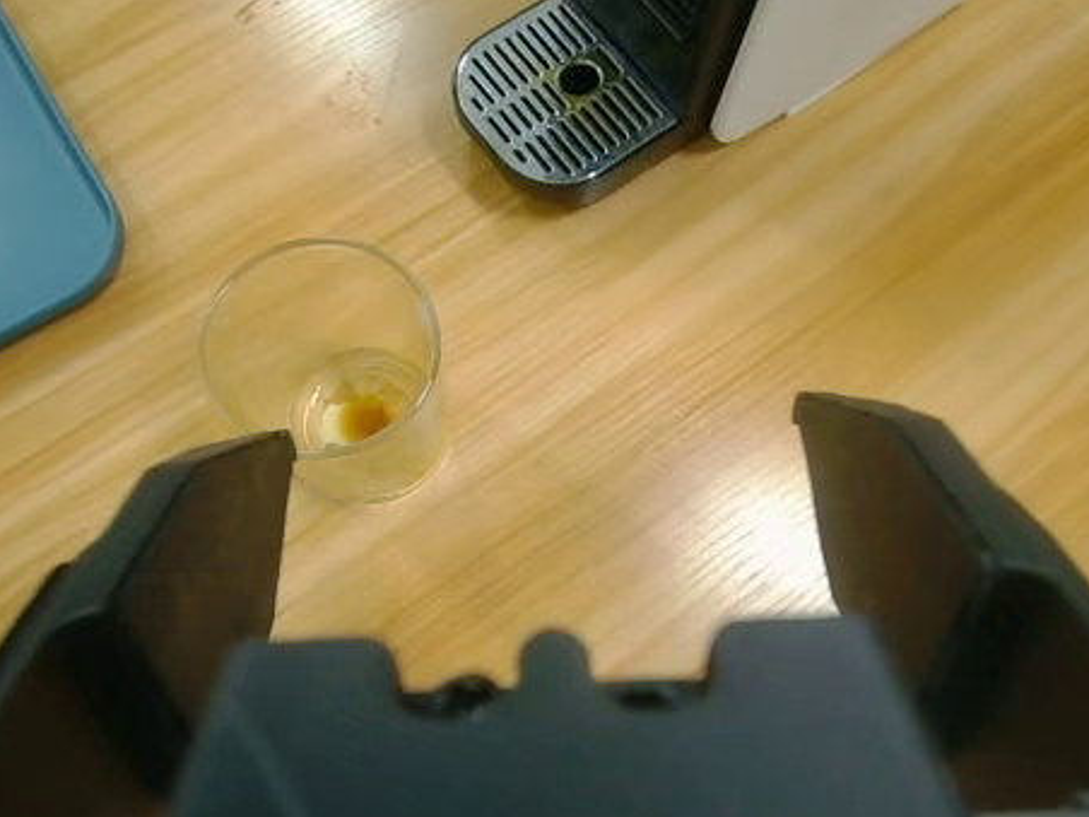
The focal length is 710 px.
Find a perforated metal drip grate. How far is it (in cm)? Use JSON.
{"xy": [548, 90], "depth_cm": 30.8}
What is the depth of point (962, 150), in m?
0.343
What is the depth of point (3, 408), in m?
0.289
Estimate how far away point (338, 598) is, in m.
0.280
